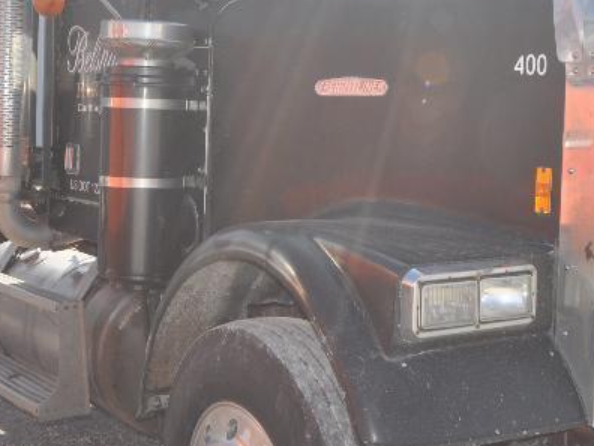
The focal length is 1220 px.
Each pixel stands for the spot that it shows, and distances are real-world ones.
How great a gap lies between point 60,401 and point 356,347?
6.76ft

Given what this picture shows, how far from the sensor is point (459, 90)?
3.52 meters

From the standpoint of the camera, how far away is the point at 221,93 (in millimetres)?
4460

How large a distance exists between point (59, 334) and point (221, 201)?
900 mm

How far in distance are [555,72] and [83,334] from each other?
7.40ft

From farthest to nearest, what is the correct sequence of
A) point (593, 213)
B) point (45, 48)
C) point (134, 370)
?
point (45, 48) > point (134, 370) > point (593, 213)

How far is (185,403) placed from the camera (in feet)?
11.5

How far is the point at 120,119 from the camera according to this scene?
4.45 m

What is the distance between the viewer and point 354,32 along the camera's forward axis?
392 cm

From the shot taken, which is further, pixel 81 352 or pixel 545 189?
pixel 81 352

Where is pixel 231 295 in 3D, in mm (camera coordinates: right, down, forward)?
(-207, 231, 3935)

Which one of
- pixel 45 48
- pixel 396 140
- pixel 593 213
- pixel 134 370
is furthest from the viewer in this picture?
pixel 45 48

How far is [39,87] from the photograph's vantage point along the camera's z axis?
5592 millimetres

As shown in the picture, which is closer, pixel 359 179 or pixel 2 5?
pixel 359 179

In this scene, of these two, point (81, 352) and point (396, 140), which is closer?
point (396, 140)

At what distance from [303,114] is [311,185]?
0.24m

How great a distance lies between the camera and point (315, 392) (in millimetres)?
3024

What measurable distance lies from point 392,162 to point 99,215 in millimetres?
1415

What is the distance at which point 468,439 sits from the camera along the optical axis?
2.85m

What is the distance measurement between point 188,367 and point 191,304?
1.64ft

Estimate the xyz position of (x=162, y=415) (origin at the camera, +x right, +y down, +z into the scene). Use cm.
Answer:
(-48, 69, 443)

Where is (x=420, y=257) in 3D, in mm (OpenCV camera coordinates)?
(313, 87, 3063)

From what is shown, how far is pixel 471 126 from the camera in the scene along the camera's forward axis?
11.4 feet
